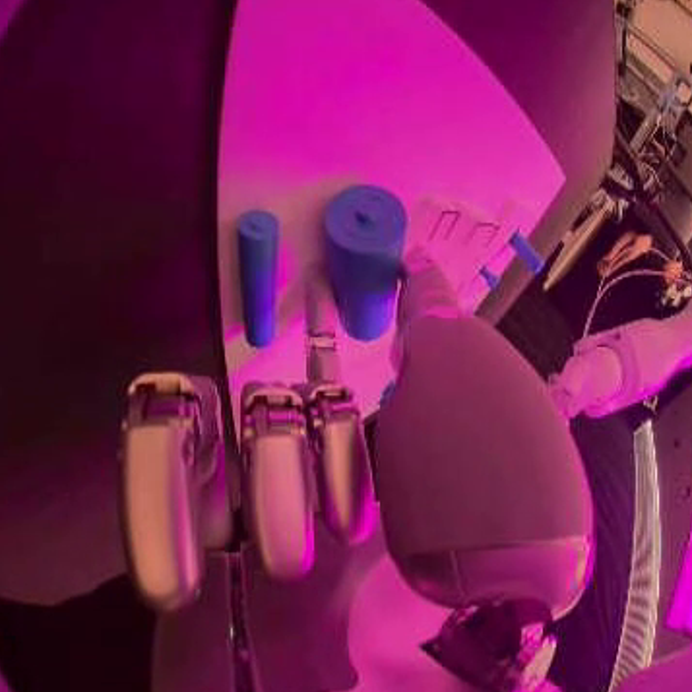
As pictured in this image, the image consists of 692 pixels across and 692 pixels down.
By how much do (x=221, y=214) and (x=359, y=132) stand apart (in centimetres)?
5.6

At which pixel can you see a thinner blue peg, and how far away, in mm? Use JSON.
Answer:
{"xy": [256, 274], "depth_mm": 88}

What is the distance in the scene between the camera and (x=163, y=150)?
0.057 m

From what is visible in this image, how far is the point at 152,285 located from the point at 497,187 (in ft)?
0.722

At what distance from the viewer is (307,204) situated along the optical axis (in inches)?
3.90

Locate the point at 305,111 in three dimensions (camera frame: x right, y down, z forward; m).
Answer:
(-0.015, -0.061, 0.073)

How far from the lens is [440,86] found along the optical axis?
8.7cm

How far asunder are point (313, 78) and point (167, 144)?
0.151 ft

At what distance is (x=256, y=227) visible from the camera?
3.19 inches

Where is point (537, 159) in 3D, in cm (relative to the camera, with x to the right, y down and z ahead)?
(16.8, -13.7, 17.1)

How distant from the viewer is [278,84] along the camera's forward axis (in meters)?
0.062

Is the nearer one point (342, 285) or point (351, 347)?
point (342, 285)

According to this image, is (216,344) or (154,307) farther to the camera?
(216,344)

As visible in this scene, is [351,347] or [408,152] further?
[351,347]

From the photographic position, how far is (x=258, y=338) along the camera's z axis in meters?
0.110

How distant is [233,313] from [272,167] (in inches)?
2.17

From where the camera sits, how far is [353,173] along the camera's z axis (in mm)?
100

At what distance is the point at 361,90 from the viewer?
76 mm

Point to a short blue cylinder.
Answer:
(365,252)
